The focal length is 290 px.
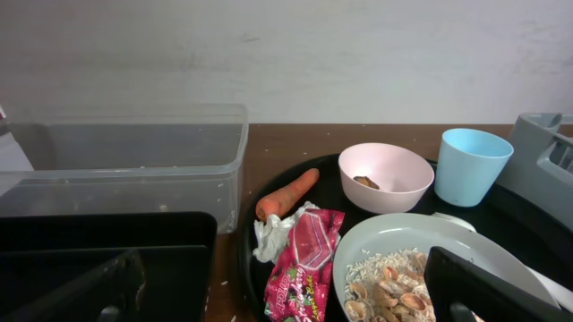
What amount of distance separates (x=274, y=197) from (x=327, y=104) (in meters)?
0.329

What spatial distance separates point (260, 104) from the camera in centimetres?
61.3

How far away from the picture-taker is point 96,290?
72 mm

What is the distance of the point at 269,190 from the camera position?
38.9 centimetres

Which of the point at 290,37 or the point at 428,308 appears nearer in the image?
the point at 428,308

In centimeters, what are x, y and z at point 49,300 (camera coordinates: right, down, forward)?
(-5.2, 3.0, 6.3)

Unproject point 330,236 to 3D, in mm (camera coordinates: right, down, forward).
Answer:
(45, 77, 299)

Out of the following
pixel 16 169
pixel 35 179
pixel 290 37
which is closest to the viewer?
pixel 35 179

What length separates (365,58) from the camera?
0.571 metres

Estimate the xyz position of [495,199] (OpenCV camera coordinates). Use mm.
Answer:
(281, 52, 388)

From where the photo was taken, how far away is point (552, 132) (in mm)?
362

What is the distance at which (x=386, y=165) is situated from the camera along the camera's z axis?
41.9 cm

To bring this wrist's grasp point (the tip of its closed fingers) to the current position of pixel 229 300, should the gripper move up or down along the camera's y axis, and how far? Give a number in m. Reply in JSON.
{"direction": "down", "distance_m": 0.093}

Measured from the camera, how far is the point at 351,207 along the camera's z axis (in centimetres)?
37.6

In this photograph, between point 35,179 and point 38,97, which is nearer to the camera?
point 35,179

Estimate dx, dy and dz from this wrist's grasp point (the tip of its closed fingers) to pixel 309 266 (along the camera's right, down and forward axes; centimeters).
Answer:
(2.2, 6.5, 17.9)

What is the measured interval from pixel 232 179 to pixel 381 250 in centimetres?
17.7

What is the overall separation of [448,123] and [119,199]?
64.4 cm

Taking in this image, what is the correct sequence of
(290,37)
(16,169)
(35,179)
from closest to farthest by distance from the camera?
(35,179), (16,169), (290,37)

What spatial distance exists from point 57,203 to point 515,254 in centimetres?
49.1

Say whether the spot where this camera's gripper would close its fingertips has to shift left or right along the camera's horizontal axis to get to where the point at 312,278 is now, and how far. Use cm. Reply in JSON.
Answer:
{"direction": "right", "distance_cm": 2.5}

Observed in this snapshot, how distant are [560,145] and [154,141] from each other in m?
0.556

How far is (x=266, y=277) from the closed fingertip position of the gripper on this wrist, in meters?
0.202

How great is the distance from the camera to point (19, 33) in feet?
1.754

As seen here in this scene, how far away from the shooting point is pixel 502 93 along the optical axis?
24.05 inches

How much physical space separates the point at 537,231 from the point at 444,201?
0.334 ft

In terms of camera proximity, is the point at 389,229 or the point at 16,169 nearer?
the point at 389,229
